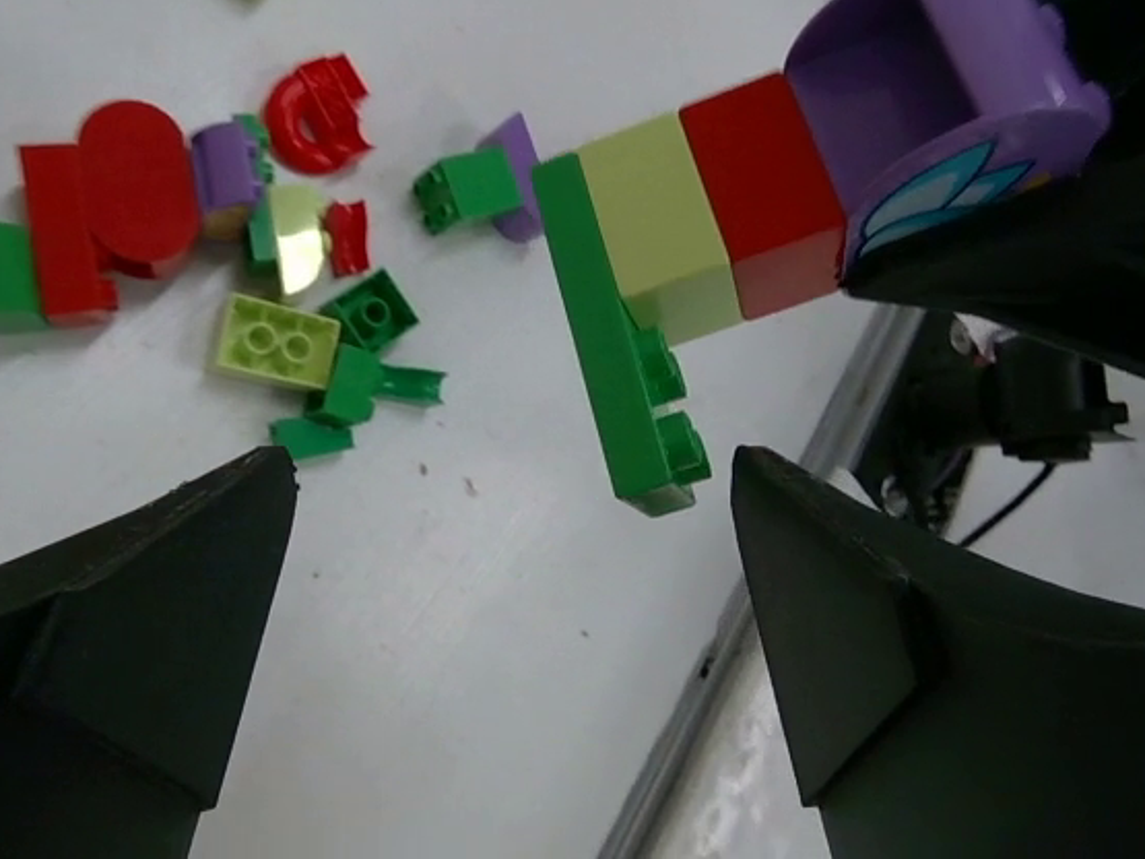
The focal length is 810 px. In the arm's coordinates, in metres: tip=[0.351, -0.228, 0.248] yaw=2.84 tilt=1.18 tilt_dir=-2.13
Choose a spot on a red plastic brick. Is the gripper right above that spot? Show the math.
Red plastic brick: pixel (772, 199)
Spot straight below the gripper: (233, 515)
Gap right in the picture ≈ 0.021 m
Gap up in the picture ≈ 0.039 m
Picture right, in the arm's axes = (cos(yaw), sin(yaw)) = (cos(2.84), sin(2.84)) = (-0.955, 0.297)
Picture up, in the arm's axes = (-sin(yaw), cos(yaw)) = (-0.297, -0.955)
Move = gap right * picture right + gap up * picture up = 0.021 * (-0.955, 0.297) + 0.039 * (-0.297, -0.955) = (-0.032, -0.031) m
Goal = tip + move = (0.351, -0.228) + (-0.032, -0.031) = (0.319, -0.259) m
Length of the move = sqrt((-0.032)^2 + (-0.031)^2) = 0.045 m
Lined up (within 0.02 m)? 0.045 >= 0.02, so no
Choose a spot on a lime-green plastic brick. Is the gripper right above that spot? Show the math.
Lime-green plastic brick: pixel (273, 343)
Spot straight below the gripper: (233, 515)
Gap right in the picture ≈ 0.006 m
Gap up in the picture ≈ 0.071 m
Picture right, in the arm's axes = (cos(yaw), sin(yaw)) = (cos(2.84), sin(2.84)) = (-0.955, 0.297)
Picture up, in the arm's axes = (-sin(yaw), cos(yaw)) = (-0.297, -0.955)
Move = gap right * picture right + gap up * picture up = 0.006 * (-0.955, 0.297) + 0.071 * (-0.297, -0.955) = (-0.027, -0.066) m
Goal = tip + move = (0.351, -0.228) + (-0.027, -0.066) = (0.324, -0.294) m
Length of the move = sqrt((-0.027)^2 + (-0.066)^2) = 0.071 m
Lined up (within 0.02 m)? 0.071 >= 0.02, so no
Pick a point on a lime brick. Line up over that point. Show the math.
Lime brick: pixel (644, 182)
Spot straight below the gripper: (233, 515)
Gap right in the picture ≈ 0.007 m
Gap up in the picture ≈ 0.044 m
Picture right, in the arm's axes = (cos(yaw), sin(yaw)) = (cos(2.84), sin(2.84)) = (-0.955, 0.297)
Picture up, in the arm's axes = (-sin(yaw), cos(yaw)) = (-0.297, -0.955)
Move = gap right * picture right + gap up * picture up = 0.007 * (-0.955, 0.297) + 0.044 * (-0.297, -0.955) = (-0.020, -0.040) m
Goal = tip + move = (0.351, -0.228) + (-0.020, -0.040) = (0.331, -0.268) m
Length of the move = sqrt((-0.020)^2 + (-0.040)^2) = 0.045 m
Lined up before the move (within 0.02 m)? 0.045 >= 0.02, so no
